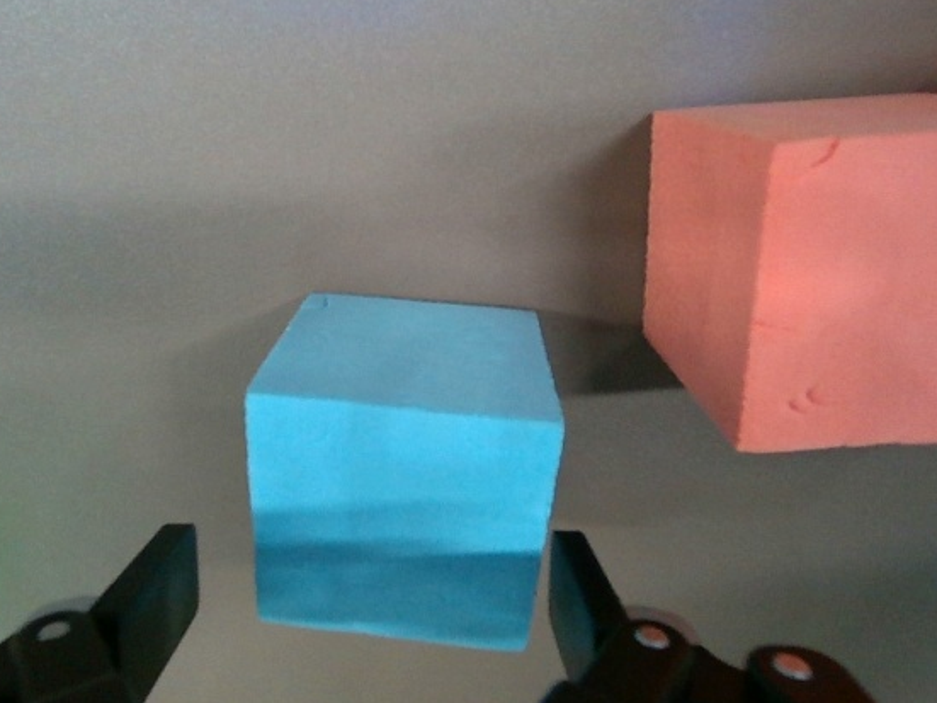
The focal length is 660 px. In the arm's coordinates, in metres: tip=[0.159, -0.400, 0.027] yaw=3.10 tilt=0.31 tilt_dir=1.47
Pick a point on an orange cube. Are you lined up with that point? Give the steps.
Orange cube: pixel (801, 269)
Going straight down, the gripper lands at: (373, 568)
Offset right in the image ≈ 0.078 m
Offset up in the image ≈ 0.084 m
Image right, in the arm's axes = (cos(yaw), sin(yaw)) = (cos(3.10), sin(3.10)) = (-0.999, 0.042)
Image up, in the arm's axes = (-sin(yaw), cos(yaw)) = (-0.042, -0.999)
Move = offset right × image right + offset up × image up = 0.078 × (-0.999, 0.042) + 0.084 × (-0.042, -0.999) = (-0.081, -0.081) m
Goal = tip + move = (0.159, -0.400) + (-0.081, -0.081) = (0.078, -0.481) m
Distance to move = √((-0.081)² + (-0.081)²) = 0.115 m
Lined up (within 0.02 m)? 0.115 ≥ 0.02, so no
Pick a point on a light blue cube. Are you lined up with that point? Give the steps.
Light blue cube: pixel (402, 465)
Going straight down, the gripper lands at: (373, 568)
Offset right in the image ≈ 0.009 m
Offset up in the image ≈ 0.046 m
Image right, in the arm's axes = (cos(yaw), sin(yaw)) = (cos(3.10), sin(3.10)) = (-0.999, 0.042)
Image up, in the arm's axes = (-sin(yaw), cos(yaw)) = (-0.042, -0.999)
Move = offset right × image right + offset up × image up = 0.009 × (-0.999, 0.042) + 0.046 × (-0.042, -0.999) = (-0.011, -0.046) m
Goal = tip + move = (0.159, -0.400) + (-0.011, -0.046) = (0.148, -0.446) m
Distance to move = √((-0.011)² + (-0.046)²) = 0.047 m
Lined up (within 0.02 m)? 0.047 ≥ 0.02, so no
